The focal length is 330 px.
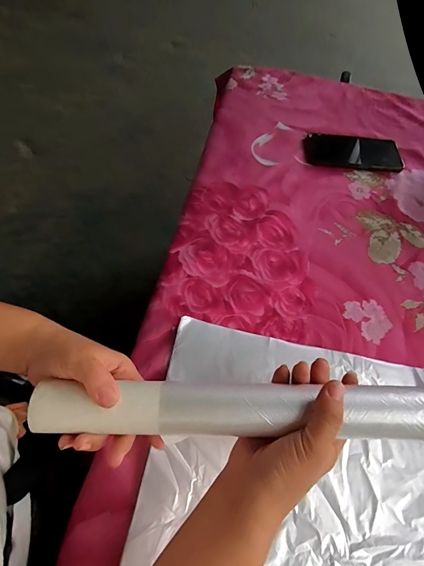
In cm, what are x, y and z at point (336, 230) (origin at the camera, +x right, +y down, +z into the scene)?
(18.6, -7.9, 49.0)

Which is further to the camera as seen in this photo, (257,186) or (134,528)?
(257,186)

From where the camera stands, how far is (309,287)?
0.442 metres

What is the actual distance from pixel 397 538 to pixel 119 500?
0.269 meters

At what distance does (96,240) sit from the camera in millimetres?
1257

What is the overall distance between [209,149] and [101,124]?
1158 mm

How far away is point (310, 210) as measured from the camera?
50.4 centimetres

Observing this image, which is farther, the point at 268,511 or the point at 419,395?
the point at 419,395

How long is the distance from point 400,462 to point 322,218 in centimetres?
32.8

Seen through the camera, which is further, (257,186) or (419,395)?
(257,186)

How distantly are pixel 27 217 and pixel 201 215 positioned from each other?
965 millimetres

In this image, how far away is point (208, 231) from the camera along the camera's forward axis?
478 millimetres

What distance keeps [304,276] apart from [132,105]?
1.461m

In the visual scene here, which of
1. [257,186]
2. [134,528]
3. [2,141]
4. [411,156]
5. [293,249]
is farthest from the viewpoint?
[2,141]

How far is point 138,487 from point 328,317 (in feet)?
0.957

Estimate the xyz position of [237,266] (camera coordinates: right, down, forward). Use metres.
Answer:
(0.035, -0.022, 0.449)

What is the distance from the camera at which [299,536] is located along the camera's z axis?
30.8 centimetres

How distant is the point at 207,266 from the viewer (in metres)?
0.446

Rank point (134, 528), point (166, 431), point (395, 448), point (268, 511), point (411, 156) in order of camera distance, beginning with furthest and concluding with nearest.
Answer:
point (411, 156) > point (395, 448) > point (134, 528) > point (166, 431) > point (268, 511)

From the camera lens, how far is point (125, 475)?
12.77 inches

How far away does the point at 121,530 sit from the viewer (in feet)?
0.991

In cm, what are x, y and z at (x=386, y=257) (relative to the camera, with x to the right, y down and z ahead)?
(25.2, -3.7, 47.2)

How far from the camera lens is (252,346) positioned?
39.0cm
